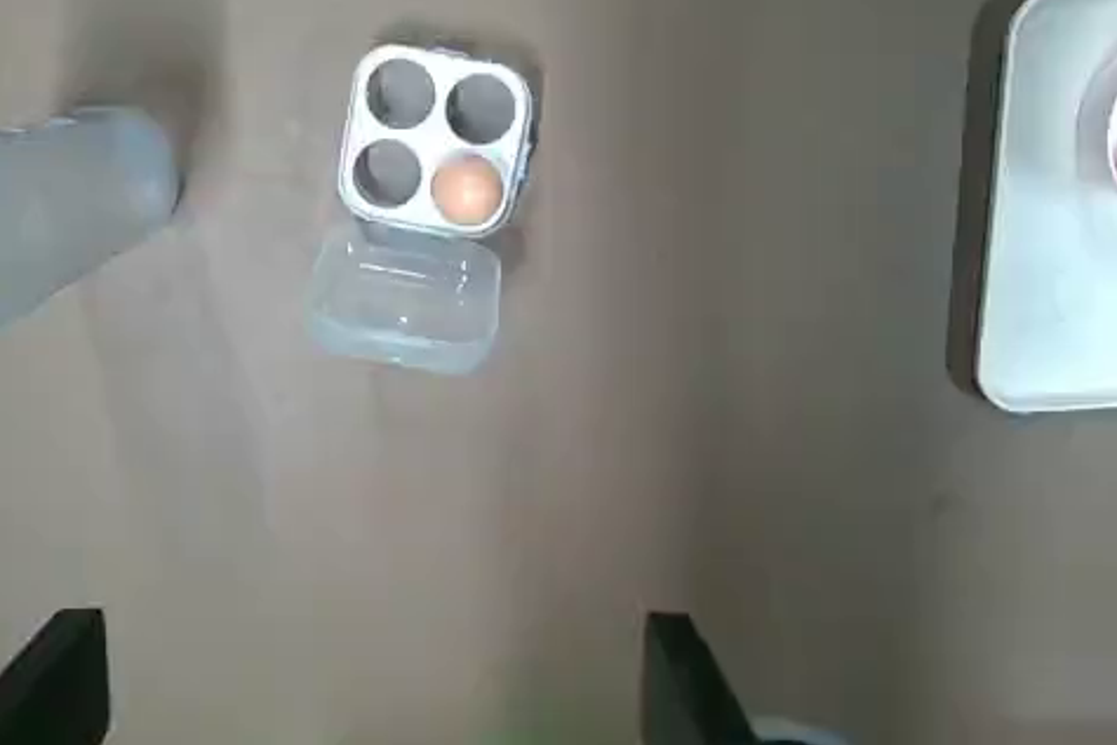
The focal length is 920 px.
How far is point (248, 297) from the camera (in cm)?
59.7
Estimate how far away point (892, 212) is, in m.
0.567
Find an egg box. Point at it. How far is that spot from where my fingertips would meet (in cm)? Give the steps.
Where the fingertips would meet: pixel (381, 626), depth ≈ 15.6 cm
Egg box: pixel (429, 106), depth ≈ 54.5 cm
Forward = object depth - fingertip depth = 54.5 - 15.6 = 38.9 cm
Right of the fingertips ≈ 0.8 cm
Down from the fingertips ≈ -18.4 cm
Distance = sqrt(forward^2 + right^2 + down^2) = sqrt(38.9^2 + 0.8^2 + (-18.4)^2) = 43.0 cm
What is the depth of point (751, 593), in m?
0.648
